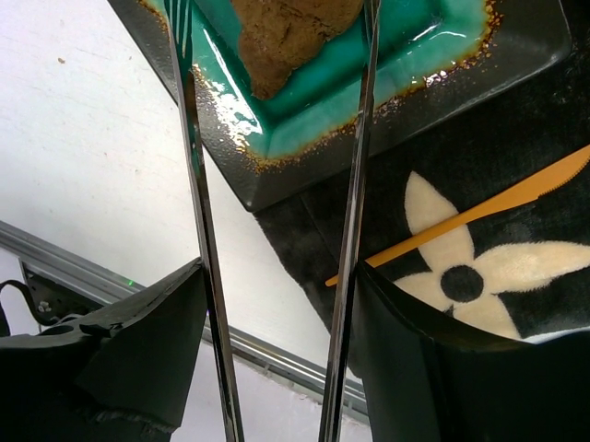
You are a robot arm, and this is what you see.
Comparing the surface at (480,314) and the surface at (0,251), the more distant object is the surface at (0,251).
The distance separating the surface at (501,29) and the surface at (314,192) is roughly 14.0 cm.
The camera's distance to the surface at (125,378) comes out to 7.7 cm.
